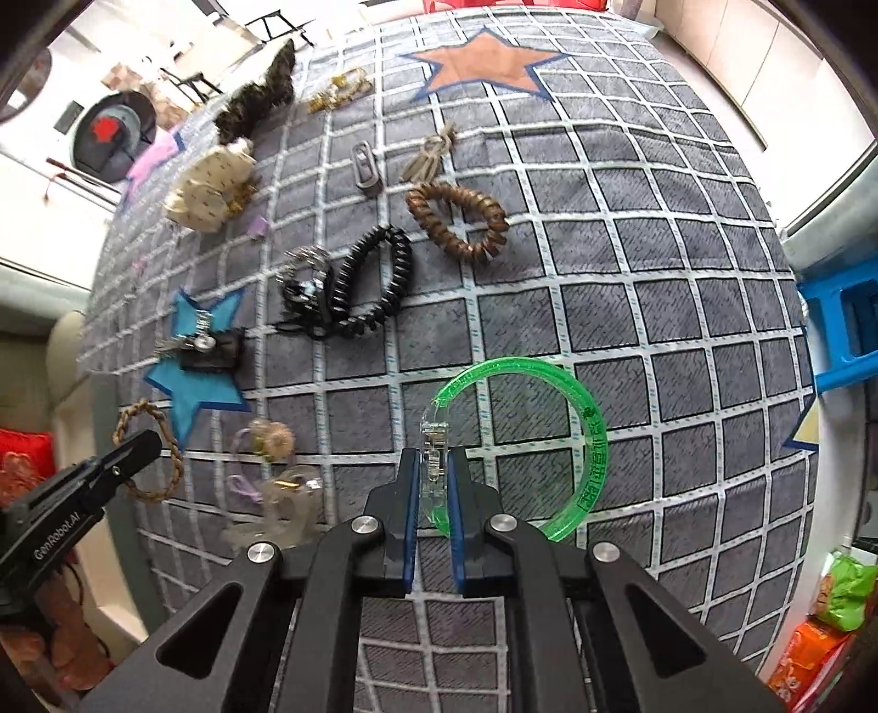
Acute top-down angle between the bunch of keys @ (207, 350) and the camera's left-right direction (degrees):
6 degrees
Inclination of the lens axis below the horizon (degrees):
75 degrees
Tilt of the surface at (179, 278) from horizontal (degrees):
0 degrees
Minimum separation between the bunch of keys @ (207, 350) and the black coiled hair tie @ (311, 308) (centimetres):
3 cm
